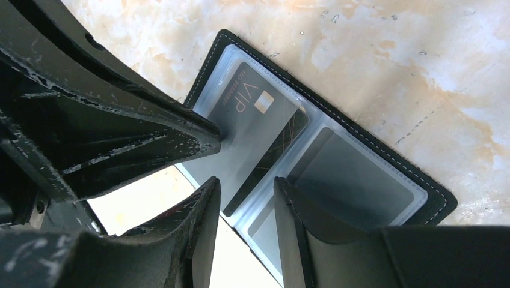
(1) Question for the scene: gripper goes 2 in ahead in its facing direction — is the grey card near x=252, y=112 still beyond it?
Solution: no
